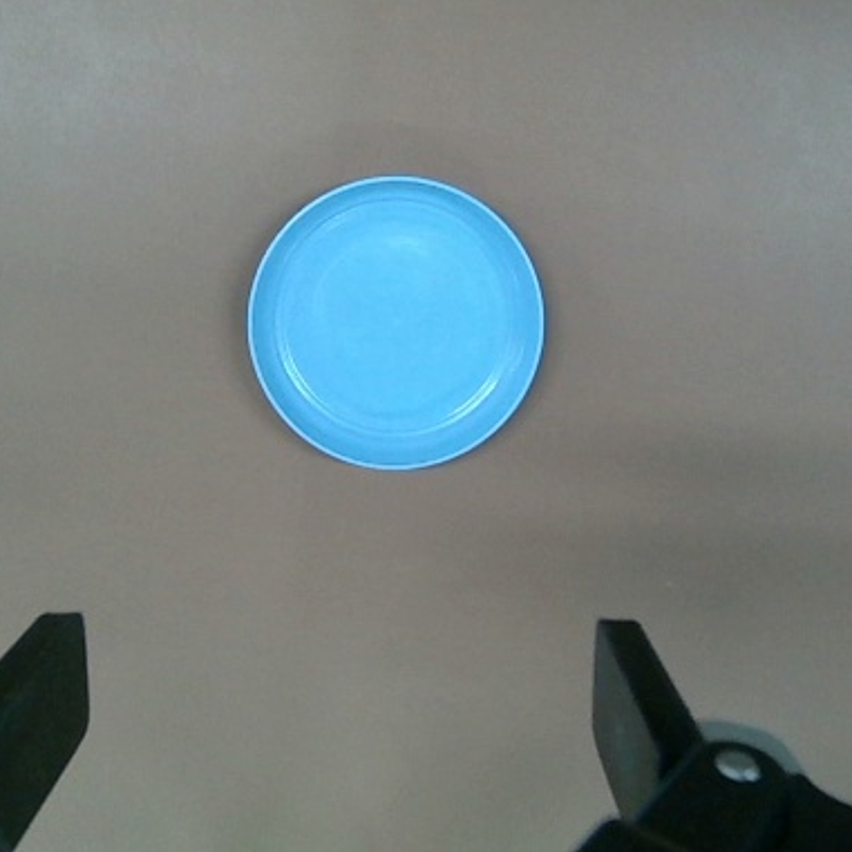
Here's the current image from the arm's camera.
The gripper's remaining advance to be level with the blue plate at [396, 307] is forty-four centimetres.
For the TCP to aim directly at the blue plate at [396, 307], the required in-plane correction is one centimetre right and two centimetres up.
